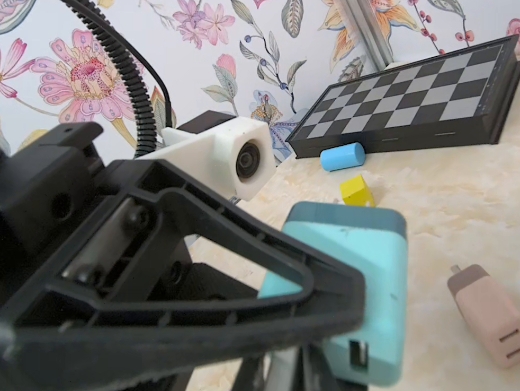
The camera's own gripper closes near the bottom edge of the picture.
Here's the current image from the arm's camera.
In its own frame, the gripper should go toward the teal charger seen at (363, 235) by 24 mm right and 20 mm up.
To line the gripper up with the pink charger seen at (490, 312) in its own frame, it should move 128 mm right and 87 mm down.
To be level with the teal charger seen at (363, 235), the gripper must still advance 28 mm.
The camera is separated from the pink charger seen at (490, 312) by 221 mm.
